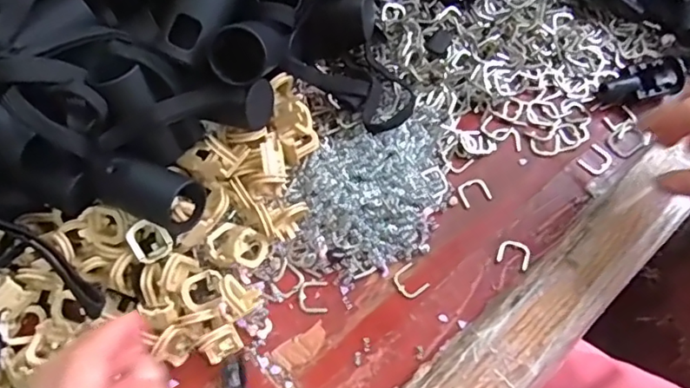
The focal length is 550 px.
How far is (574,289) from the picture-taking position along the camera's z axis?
323mm

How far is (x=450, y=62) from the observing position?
379mm

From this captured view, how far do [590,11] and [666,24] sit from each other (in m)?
0.053

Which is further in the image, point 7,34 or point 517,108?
point 517,108

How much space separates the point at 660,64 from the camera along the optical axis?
1.226ft

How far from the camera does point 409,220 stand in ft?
1.123

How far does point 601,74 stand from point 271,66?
0.232 metres

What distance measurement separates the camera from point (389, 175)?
13.71 inches

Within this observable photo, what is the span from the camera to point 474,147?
0.367m

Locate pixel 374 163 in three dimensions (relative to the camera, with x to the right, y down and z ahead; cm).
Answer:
(1.9, -1.9, 35.1)

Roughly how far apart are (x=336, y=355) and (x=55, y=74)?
0.713 feet

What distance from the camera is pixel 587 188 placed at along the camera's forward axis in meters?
0.362

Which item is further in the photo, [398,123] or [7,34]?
[398,123]

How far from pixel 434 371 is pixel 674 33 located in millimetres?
296

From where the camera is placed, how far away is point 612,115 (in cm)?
38.0

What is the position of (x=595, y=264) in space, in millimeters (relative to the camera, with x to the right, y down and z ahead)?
(149, 42, 328)

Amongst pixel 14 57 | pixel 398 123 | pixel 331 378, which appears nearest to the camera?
pixel 14 57

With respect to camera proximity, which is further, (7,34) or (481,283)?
(481,283)

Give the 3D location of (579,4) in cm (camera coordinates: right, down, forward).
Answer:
(17.2, -13.9, 40.3)

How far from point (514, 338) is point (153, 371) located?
0.194 metres

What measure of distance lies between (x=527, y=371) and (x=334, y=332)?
11.1 cm

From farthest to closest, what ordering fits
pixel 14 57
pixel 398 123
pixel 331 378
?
pixel 398 123 → pixel 331 378 → pixel 14 57

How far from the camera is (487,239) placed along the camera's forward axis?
1.149 ft
